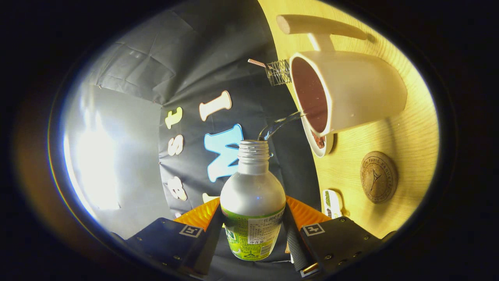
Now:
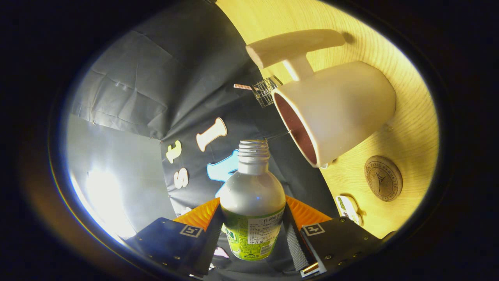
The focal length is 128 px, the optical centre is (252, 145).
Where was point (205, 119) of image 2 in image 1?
[211, 90]
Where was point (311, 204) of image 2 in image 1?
[297, 192]
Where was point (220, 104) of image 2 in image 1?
[229, 78]
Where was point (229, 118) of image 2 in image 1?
[236, 93]
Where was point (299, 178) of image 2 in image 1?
[292, 163]
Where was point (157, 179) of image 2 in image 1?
[151, 144]
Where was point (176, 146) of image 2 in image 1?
[177, 113]
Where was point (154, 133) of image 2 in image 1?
[157, 98]
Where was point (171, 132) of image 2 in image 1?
[175, 99]
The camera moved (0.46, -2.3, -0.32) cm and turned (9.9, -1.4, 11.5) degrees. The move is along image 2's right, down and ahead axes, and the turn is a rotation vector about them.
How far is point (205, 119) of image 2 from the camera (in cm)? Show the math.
In image 1: (211, 90)
Lens distortion: too large to triangulate
Depth by eye ≈ 95.7 cm
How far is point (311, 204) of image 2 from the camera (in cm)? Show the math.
In image 1: (297, 192)
Lens distortion: too large to triangulate
Depth by eye ≈ 51.7 cm
